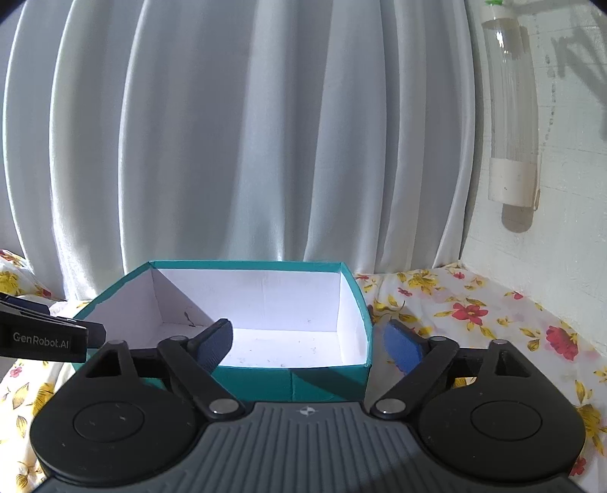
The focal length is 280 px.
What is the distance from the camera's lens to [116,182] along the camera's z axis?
391 mm

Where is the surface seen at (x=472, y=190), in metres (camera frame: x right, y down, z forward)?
(0.370, -0.146, 0.547)

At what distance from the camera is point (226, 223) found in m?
0.482

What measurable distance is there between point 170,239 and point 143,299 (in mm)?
140

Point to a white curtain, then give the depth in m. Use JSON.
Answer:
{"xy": [266, 133], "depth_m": 0.430}

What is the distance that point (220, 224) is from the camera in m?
0.479

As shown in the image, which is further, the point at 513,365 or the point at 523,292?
the point at 523,292

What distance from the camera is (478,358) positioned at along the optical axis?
0.075 meters

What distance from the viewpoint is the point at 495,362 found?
0.067m

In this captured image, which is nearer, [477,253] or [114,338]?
[114,338]

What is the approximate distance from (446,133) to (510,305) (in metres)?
0.367

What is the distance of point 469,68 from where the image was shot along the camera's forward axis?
428 millimetres

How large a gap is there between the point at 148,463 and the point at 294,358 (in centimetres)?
31.6

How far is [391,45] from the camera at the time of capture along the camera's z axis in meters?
0.400

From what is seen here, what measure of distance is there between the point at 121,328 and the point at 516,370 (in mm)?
380

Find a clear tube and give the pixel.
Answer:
(512, 114)

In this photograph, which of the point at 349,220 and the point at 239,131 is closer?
the point at 239,131

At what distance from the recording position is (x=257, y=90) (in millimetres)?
403

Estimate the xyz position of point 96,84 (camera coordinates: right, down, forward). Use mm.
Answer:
(-360, -292, 313)
